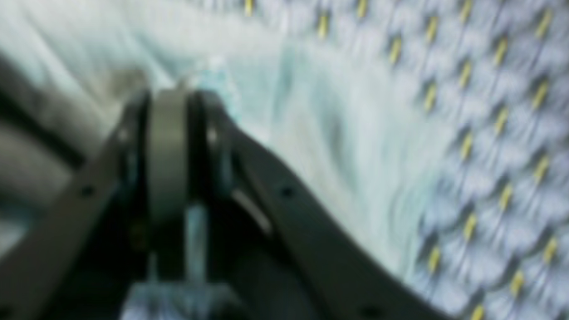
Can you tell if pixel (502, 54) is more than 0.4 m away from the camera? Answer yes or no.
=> no
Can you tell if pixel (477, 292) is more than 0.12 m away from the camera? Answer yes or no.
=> yes
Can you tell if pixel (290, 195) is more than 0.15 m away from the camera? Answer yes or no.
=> no
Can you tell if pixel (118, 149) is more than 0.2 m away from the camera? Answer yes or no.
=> no
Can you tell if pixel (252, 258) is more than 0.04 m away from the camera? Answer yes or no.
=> yes
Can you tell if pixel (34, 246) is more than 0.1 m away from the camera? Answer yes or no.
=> no
